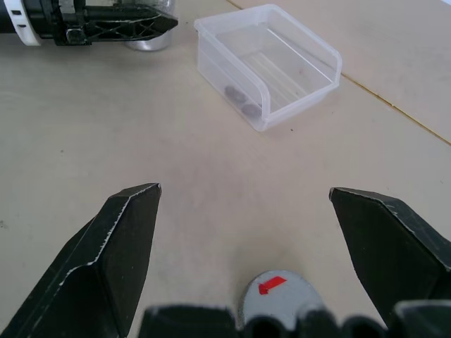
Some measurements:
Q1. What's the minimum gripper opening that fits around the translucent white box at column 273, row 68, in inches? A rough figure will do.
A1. 4

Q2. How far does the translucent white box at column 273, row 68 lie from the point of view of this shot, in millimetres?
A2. 282

